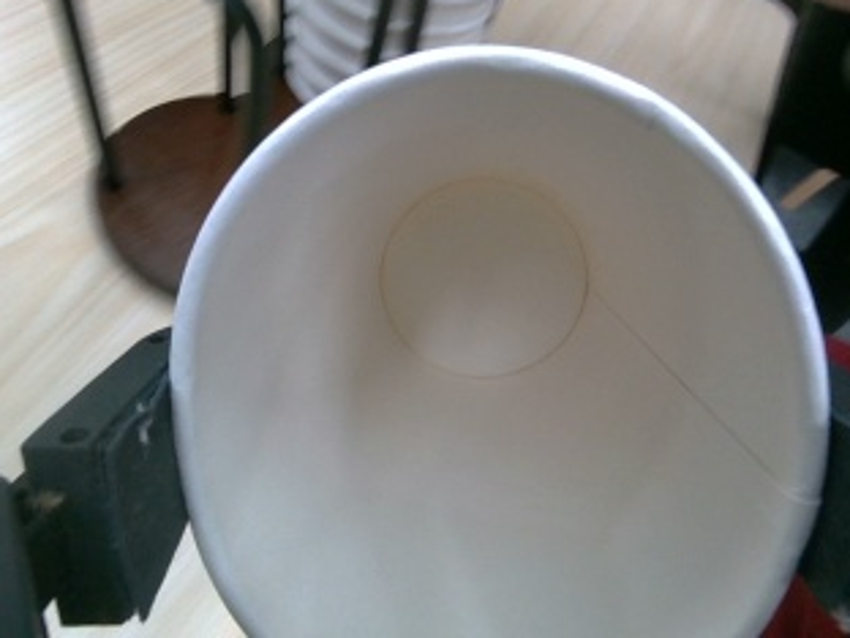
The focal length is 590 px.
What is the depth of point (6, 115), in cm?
24.4
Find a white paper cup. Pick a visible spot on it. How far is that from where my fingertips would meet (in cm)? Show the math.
Where the fingertips would meet: pixel (451, 350), depth ~ 11.4 cm
White paper cup: pixel (483, 276), depth ~ 14.2 cm
Ahead = object depth - fingertip depth = 14.2 - 11.4 = 2.8 cm
Right of the fingertips ~ 1.0 cm
Down from the fingertips ~ -1.6 cm
Total distance = sqrt(ahead**2 + right**2 + down**2) = sqrt(2.8**2 + 1.0**2 + (-1.6)**2) = 3.4 cm
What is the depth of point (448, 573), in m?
0.096
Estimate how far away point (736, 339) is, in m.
0.080
